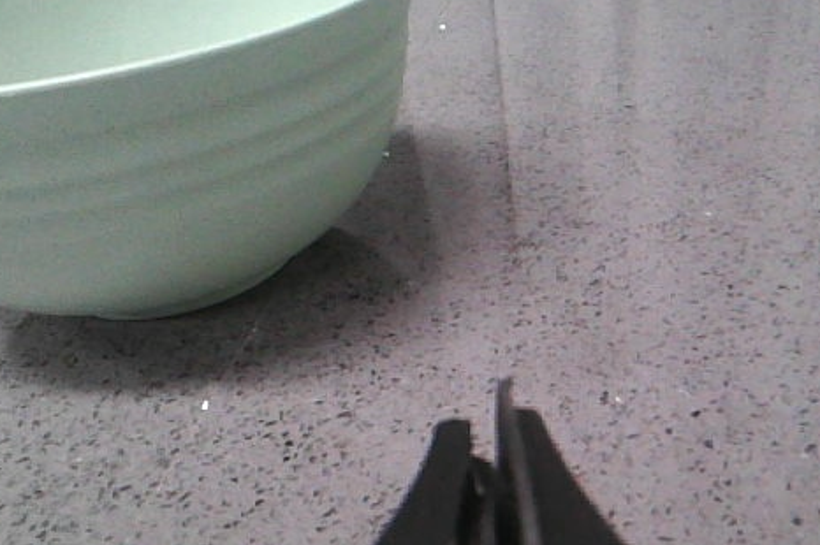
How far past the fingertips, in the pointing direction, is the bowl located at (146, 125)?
10.4 cm more.
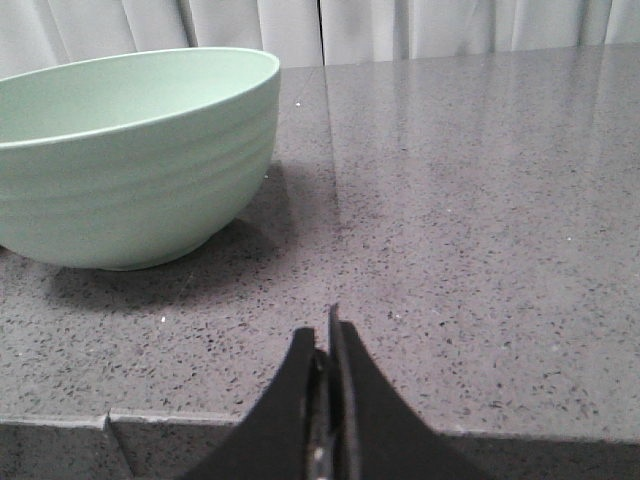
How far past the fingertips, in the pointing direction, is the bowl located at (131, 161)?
10.4 cm more.
